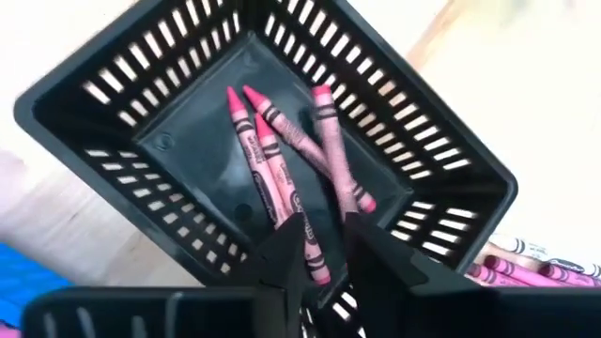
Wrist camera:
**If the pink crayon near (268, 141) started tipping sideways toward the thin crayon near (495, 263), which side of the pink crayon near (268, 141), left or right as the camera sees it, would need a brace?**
right

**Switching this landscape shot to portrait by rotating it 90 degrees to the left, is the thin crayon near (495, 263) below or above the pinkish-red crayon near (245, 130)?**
above

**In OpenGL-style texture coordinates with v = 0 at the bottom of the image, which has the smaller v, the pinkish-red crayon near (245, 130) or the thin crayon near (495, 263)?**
the thin crayon

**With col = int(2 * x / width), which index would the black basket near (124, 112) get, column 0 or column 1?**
column 0

